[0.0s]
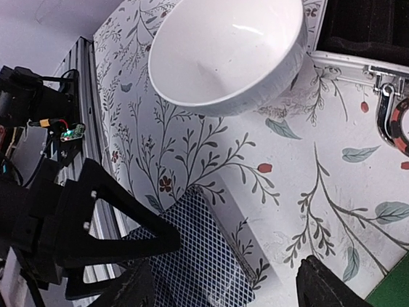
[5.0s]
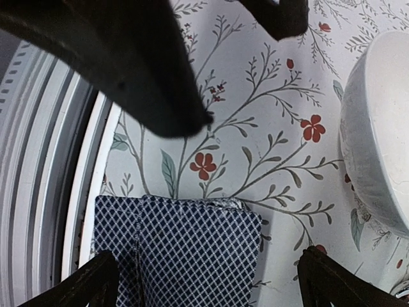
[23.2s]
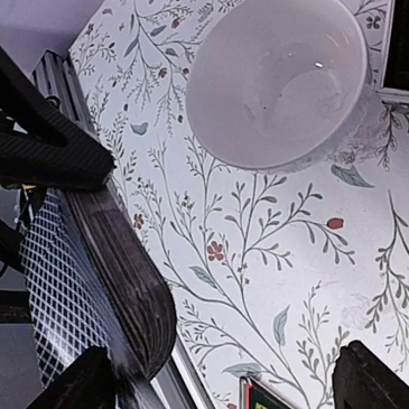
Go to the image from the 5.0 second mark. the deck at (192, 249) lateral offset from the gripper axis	0.8 centimetres left
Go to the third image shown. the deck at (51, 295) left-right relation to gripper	Left
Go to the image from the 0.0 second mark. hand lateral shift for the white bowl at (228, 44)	0.5 centimetres right
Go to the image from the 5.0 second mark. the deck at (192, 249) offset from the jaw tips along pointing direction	0.8 centimetres
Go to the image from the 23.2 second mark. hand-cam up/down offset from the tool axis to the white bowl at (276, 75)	3.8 centimetres up
